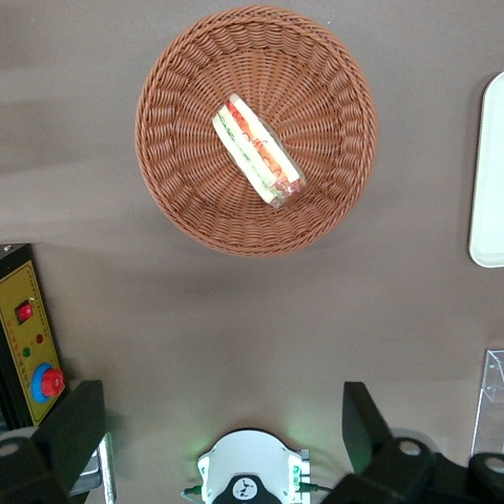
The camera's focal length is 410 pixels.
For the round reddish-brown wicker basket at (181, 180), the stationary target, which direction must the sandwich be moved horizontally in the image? left
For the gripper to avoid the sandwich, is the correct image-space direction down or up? down
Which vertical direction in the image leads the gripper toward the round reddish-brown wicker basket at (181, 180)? up
